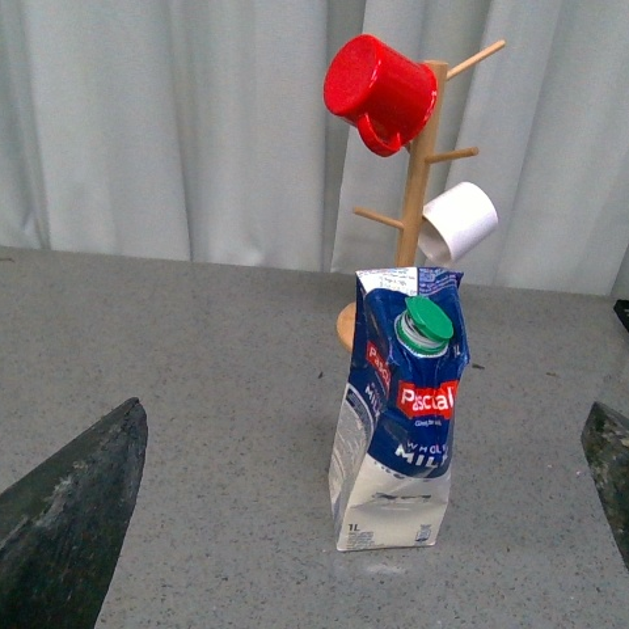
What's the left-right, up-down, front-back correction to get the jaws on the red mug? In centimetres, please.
5 cm right, then 2 cm up, then 36 cm forward
